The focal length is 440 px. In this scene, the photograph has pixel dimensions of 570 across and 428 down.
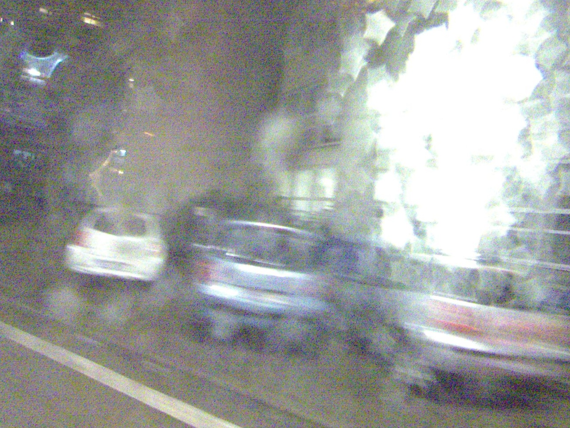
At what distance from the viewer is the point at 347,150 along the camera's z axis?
1776cm

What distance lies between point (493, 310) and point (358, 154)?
1427cm

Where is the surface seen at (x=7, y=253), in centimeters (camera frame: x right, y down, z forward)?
(-485, 66, 764)

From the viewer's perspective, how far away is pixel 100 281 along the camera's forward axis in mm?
7938

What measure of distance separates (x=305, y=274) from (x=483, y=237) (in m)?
10.5

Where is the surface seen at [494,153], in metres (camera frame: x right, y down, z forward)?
(6.65, -1.84, 13.93)

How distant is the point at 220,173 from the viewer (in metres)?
22.6

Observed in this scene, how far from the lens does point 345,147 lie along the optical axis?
58.3 feet

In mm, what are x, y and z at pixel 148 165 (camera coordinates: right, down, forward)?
(-6421, -2192, 20725)

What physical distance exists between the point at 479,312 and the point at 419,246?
6.94m

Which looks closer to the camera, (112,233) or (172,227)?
(112,233)

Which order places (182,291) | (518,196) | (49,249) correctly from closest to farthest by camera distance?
(182,291)
(49,249)
(518,196)

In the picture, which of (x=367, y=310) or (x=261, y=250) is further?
(x=367, y=310)

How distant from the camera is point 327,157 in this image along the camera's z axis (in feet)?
61.0

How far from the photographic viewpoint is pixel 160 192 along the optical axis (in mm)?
21021

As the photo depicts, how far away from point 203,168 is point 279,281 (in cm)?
1772

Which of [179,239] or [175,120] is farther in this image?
[175,120]

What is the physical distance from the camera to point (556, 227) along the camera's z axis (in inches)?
478

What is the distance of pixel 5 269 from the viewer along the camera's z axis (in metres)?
7.38

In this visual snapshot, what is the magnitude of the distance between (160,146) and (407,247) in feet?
45.9

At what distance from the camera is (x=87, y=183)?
1161 inches

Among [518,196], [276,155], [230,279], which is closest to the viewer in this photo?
[230,279]

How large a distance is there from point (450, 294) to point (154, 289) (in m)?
5.73
